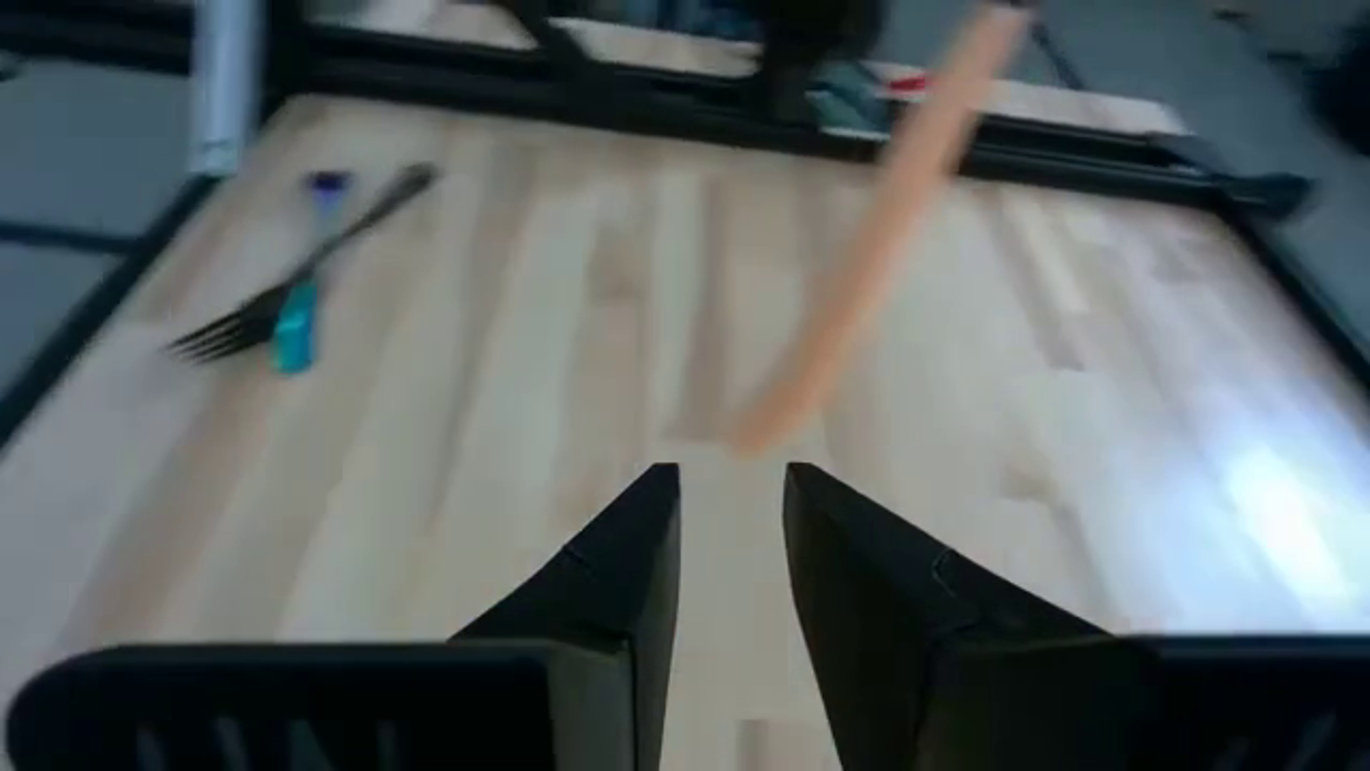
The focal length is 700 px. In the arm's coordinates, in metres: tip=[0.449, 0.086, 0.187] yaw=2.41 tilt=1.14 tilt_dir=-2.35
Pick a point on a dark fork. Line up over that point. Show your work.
Dark fork: pixel (245, 328)
Spot straight below the gripper: below the image
Gap right in the image: about -0.221 m
Gap up in the image: about 0.205 m
Image right, in the arm's axes = (cos(yaw), sin(yaw)) = (cos(2.41), sin(2.41)) = (-0.744, 0.668)
Image up, in the arm's axes = (-sin(yaw), cos(yaw)) = (-0.668, -0.744)
Move = gap right * image right + gap up * image up = -0.221 * (-0.744, 0.668) + 0.205 * (-0.668, -0.744) = (0.027, -0.300) m
Goal = tip + move = (0.449, 0.086) + (0.027, -0.300) = (0.476, -0.214) m
Length of the move = sqrt(0.027^2 + (-0.300)^2) = 0.301 m
Lined up before the move (within 0.02 m)? 0.301 >= 0.02, so no
